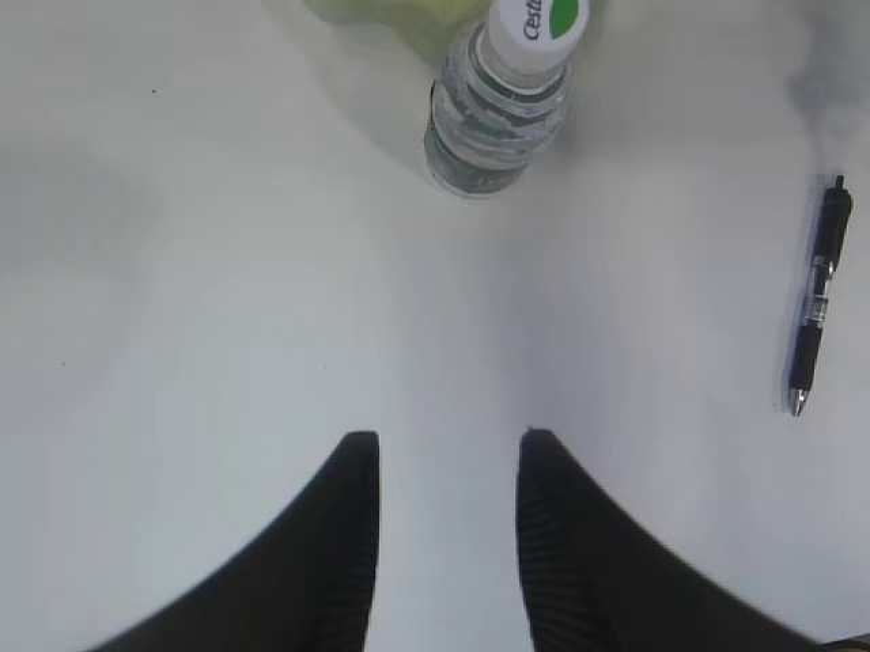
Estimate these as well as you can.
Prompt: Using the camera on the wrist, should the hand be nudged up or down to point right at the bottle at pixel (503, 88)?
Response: Up, toward the bottle at pixel (503, 88).

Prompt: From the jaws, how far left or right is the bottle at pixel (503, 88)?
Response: Looks like 2.2 centimeters right.

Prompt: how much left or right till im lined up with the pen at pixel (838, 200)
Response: About 23.7 centimeters right.

